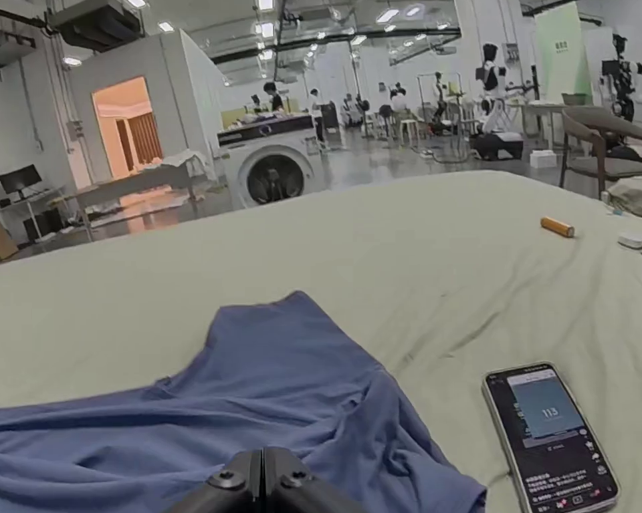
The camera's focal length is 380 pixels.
Q1. Find the blue short-sleeved cotton shirt. Give the pixel, then the depth in metres. Format: JSON
A1. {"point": [181, 441], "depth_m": 0.29}

Q2. Checking: how far is the black smartphone from my camera right now in metres? No need to be exact. Format: JSON
A2. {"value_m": 0.23}

